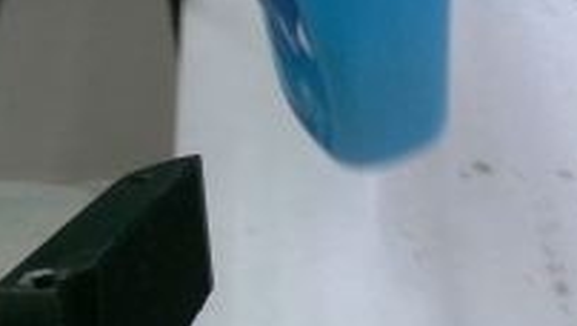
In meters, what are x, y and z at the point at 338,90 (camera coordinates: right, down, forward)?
(0.011, -0.016, 0.137)

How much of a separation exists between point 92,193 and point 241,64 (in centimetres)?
19.7

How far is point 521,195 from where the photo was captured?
30.3cm

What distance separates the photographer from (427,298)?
286mm

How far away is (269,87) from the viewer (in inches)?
14.63

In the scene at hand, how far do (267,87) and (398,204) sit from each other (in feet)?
0.363

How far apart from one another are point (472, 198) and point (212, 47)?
188 mm

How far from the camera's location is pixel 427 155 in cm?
32.6

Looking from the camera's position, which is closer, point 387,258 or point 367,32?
point 367,32

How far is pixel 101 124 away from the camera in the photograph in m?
1.258

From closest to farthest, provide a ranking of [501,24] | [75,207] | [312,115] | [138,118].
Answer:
[312,115], [501,24], [75,207], [138,118]

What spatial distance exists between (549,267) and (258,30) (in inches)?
8.95

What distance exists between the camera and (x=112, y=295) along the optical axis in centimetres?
7.5

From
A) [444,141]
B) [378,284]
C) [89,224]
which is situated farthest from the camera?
[444,141]

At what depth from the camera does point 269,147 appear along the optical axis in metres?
0.348

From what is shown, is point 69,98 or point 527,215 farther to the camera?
point 69,98

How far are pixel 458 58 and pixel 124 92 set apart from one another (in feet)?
3.357

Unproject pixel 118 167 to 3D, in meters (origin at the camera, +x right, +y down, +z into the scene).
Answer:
(-0.300, 0.007, 1.193)

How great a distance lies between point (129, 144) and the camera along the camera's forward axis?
1218 mm

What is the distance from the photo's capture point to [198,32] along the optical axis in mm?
406

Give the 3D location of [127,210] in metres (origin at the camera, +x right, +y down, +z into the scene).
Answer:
(-0.020, 0.006, 0.083)

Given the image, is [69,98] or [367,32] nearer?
[367,32]

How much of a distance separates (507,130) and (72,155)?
103.6 cm
